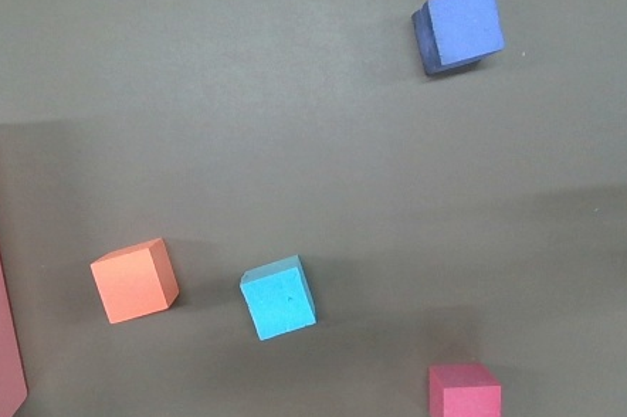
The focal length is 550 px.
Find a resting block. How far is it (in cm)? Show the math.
Position in the image: (457, 26)
Edge pixels: (417, 40), (498, 17)
Apparent span = √((498 - 417)² + (40 - 17)²) = 84 px
Actual span ≈ 7.4 cm
Depth = focal length · actual span / apparent span = 550 · 7.4 / 84 = 48.5 cm
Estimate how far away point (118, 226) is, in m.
0.572
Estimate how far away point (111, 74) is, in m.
0.544
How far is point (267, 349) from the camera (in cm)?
59.7
